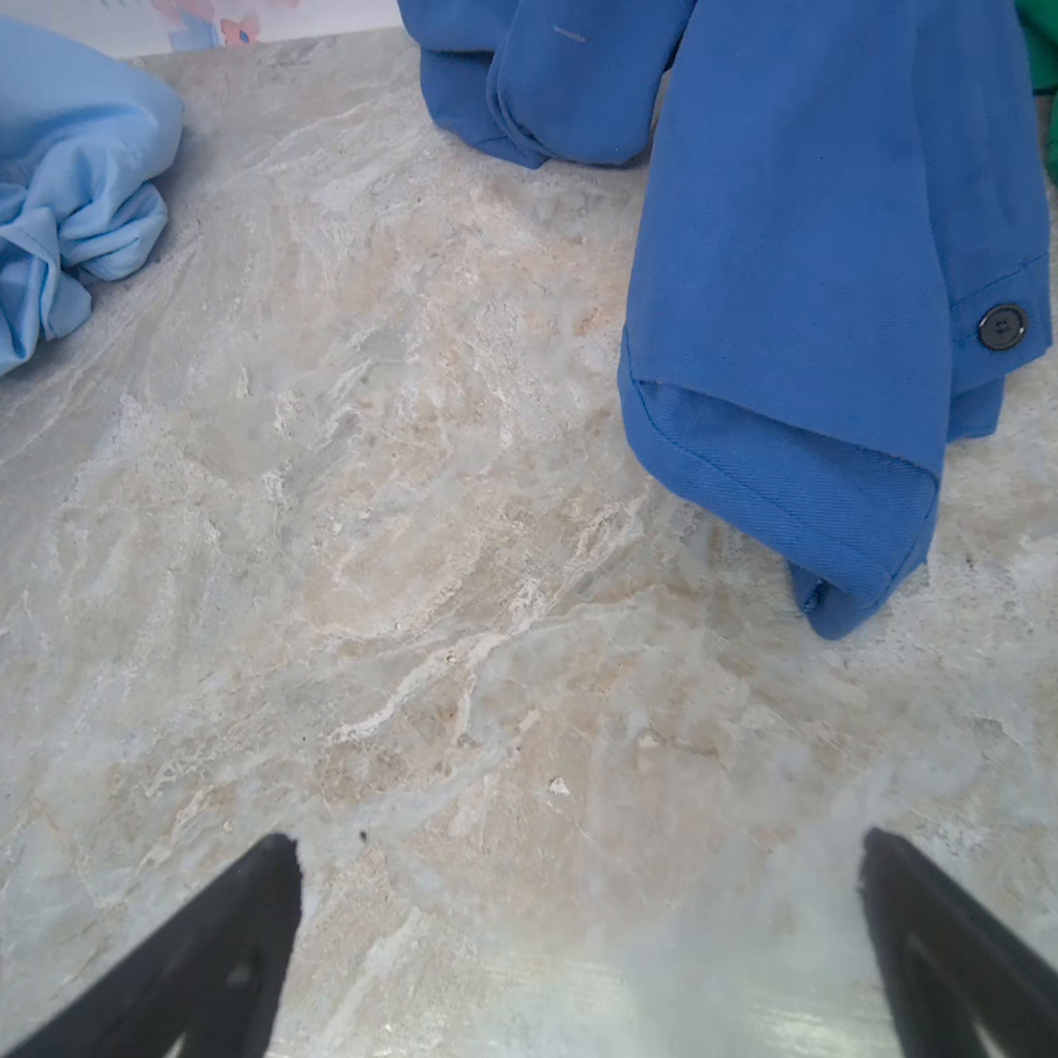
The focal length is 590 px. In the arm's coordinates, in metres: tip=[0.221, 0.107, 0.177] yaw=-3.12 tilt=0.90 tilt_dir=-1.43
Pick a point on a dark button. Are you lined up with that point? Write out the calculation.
Dark button: pixel (1006, 321)
Going straight down, the gripper lands at: (645, 831)
Offset right in the picture ≈ 0.178 m
Offset up in the picture ≈ 0.201 m
Picture right, in the arm's axes = (cos(yaw), sin(yaw)) = (cos(-3.12), sin(-3.12)) = (-1.000, -0.022)
Picture up, in the arm's axes = (-sin(yaw), cos(yaw)) = (0.022, -1.000)
Move = offset right × picture right + offset up × picture up = 0.178 × (-1.000, -0.022) + 0.201 × (0.022, -1.000) = (-0.174, -0.205) m
Target = tip + move = (0.221, 0.107) + (-0.174, -0.205) = (0.047, -0.098) m
Length of the move = √((-0.174)² + (-0.205)²) = 0.269 m
Lined up (within 0.02 m)? 0.269 ≥ 0.02, so no
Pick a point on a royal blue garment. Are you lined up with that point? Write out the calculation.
Royal blue garment: pixel (541, 75)
Going straight down, the gripper lands at: (645, 831)
Offset right in the picture ≈ -0.042 m
Offset up in the picture ≈ 0.371 m
Picture right, in the arm's axes = (cos(yaw), sin(yaw)) = (cos(-3.12), sin(-3.12)) = (-1.000, -0.022)
Picture up, in the arm's axes = (-sin(yaw), cos(yaw)) = (0.022, -1.000)
Move = offset right × picture right + offset up × picture up = -0.042 × (-1.000, -0.022) + 0.371 × (0.022, -1.000) = (0.050, -0.370) m
Target = tip + move = (0.221, 0.107) + (0.050, -0.370) = (0.271, -0.263) m
Length of the move = √(0.050² + (-0.370)²) = 0.373 m
Lined up (within 0.02 m)? 0.373 ≥ 0.02, so no
